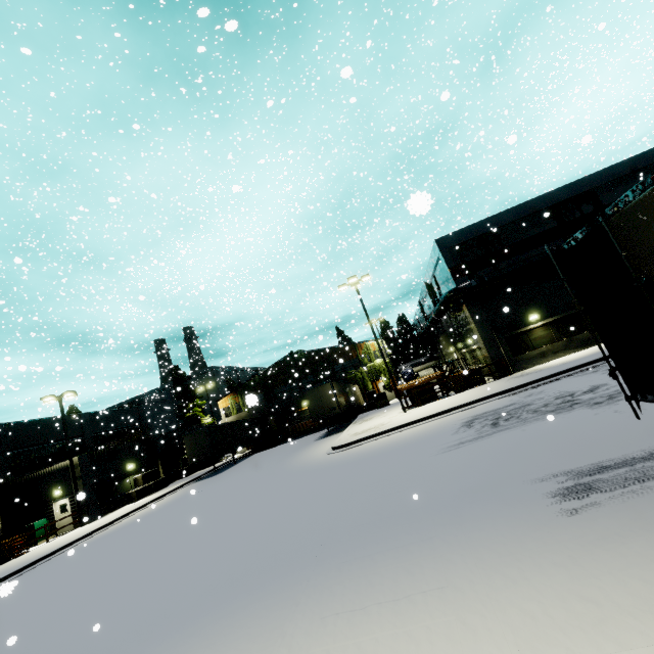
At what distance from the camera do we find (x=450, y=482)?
26.1 feet

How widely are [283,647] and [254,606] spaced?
1496 millimetres

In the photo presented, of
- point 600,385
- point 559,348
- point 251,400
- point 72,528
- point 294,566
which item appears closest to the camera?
point 251,400

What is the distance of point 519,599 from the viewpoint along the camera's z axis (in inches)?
148

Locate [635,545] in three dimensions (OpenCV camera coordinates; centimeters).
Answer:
(372, 263, 395)

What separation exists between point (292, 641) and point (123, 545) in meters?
13.9

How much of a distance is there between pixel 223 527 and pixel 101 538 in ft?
39.1

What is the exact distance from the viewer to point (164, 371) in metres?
72.4

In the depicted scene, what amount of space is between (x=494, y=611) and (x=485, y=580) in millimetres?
541

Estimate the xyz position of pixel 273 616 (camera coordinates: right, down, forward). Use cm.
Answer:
(-85, 457, 516)

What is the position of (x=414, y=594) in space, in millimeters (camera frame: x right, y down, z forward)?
(1197, 3661, 4480)

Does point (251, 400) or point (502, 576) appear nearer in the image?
point (251, 400)

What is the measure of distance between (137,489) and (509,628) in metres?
32.0

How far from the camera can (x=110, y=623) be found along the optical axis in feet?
23.0

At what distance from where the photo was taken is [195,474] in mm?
32844

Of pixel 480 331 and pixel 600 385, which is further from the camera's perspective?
pixel 480 331

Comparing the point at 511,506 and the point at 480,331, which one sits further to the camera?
the point at 480,331

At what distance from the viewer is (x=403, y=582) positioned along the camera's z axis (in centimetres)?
481

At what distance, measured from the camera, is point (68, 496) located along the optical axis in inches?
983

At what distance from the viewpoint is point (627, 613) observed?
314 cm

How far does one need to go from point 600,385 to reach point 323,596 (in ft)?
40.0

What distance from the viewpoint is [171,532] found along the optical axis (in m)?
13.2

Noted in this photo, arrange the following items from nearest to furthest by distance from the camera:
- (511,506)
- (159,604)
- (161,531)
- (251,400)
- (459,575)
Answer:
(251,400) < (459,575) < (511,506) < (159,604) < (161,531)
